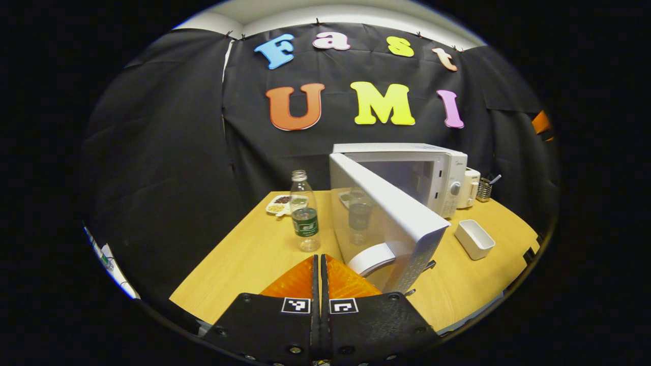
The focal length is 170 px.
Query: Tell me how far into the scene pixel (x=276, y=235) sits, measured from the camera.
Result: 43.4 centimeters
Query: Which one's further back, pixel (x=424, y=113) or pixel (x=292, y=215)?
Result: pixel (x=424, y=113)
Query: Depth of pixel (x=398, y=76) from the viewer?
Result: 66.1 centimeters
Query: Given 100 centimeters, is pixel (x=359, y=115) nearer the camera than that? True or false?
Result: true
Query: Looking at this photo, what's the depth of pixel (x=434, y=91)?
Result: 65.4 centimeters
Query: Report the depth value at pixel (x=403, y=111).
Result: 73.2 centimeters
